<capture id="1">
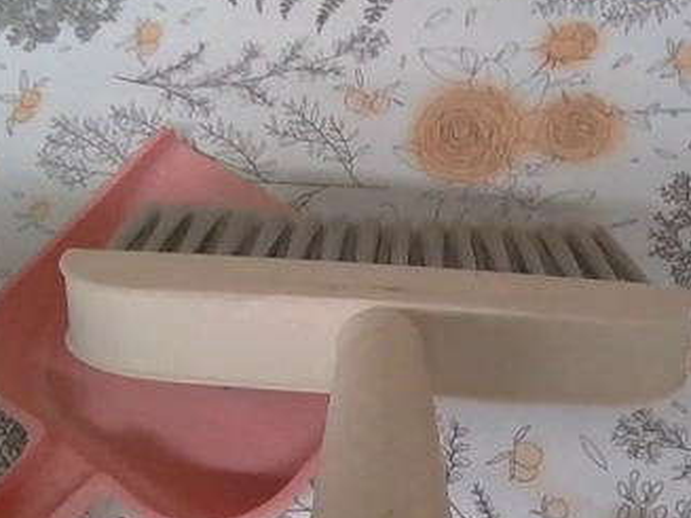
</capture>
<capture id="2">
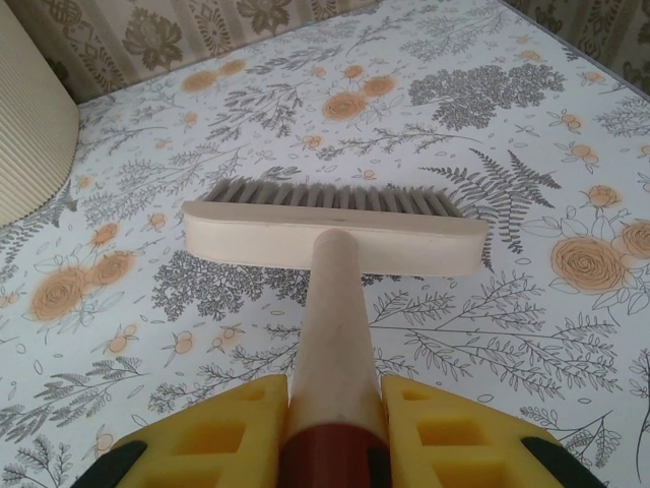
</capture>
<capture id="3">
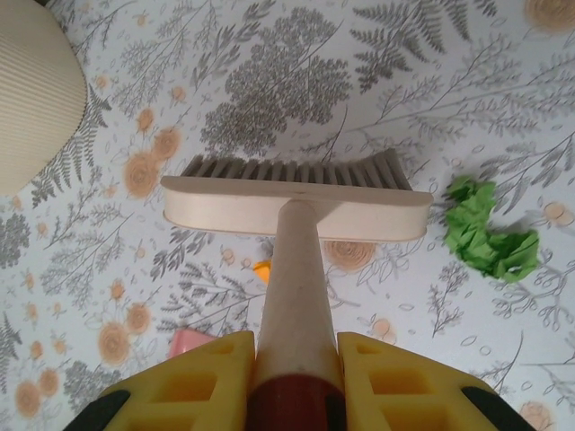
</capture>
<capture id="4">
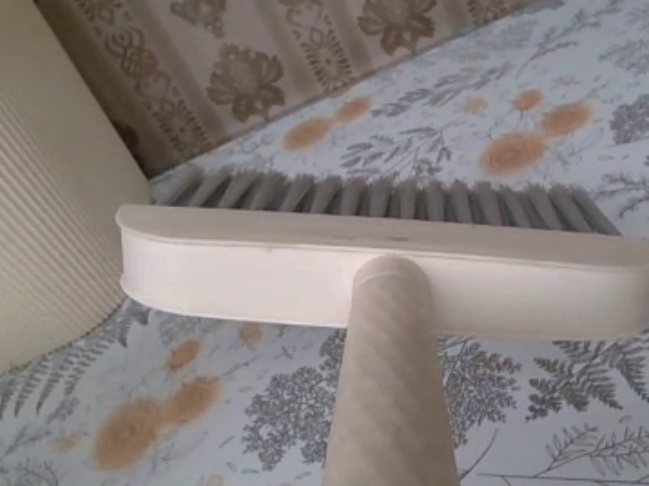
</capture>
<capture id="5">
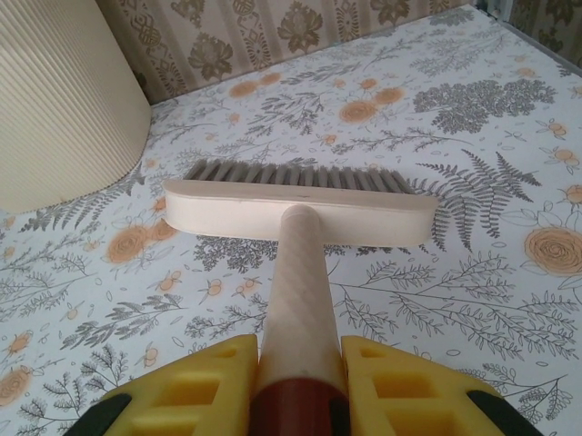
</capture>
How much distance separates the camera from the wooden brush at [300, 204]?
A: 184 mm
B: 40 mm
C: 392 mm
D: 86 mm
A
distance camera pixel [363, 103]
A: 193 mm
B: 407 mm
B
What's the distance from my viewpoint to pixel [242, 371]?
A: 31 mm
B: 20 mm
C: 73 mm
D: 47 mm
C
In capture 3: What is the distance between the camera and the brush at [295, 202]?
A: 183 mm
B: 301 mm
A
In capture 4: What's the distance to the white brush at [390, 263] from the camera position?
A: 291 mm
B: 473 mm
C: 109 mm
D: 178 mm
D
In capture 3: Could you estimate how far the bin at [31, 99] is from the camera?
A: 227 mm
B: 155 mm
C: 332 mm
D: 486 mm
C
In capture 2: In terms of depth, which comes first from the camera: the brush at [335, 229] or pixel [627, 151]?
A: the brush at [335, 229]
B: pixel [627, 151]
A
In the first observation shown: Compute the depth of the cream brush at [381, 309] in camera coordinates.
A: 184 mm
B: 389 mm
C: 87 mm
A
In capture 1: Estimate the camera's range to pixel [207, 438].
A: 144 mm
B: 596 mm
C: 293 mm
C
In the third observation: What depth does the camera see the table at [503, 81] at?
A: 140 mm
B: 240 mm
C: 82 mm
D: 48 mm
B
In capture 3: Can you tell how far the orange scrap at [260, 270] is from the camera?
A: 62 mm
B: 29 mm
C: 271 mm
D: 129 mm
C
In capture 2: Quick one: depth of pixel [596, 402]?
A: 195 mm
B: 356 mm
A
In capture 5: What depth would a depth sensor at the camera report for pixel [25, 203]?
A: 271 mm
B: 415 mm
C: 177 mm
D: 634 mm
B
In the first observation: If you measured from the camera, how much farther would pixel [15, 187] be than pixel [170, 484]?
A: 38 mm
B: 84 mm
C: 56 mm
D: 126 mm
B
